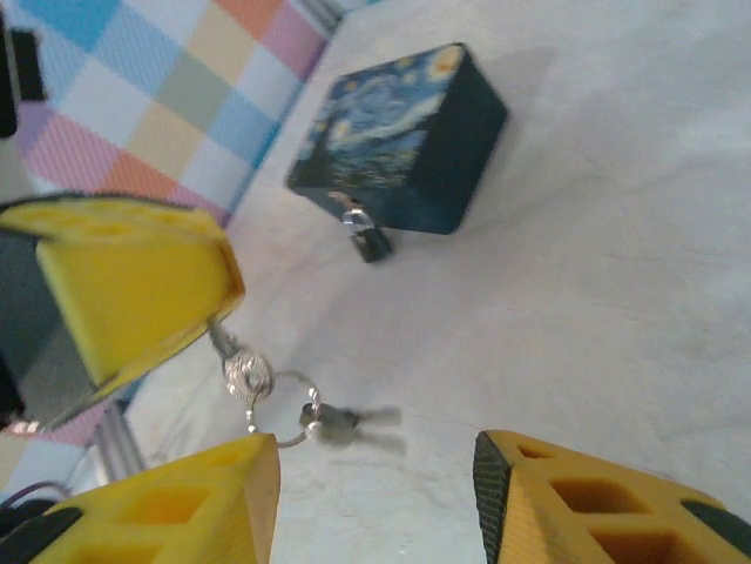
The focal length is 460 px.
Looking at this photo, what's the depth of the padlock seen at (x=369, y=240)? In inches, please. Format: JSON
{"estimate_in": 15.9}
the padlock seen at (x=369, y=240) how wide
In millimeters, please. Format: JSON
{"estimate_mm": 26}
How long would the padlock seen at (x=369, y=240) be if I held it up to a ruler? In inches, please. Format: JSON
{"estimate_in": 2.1}
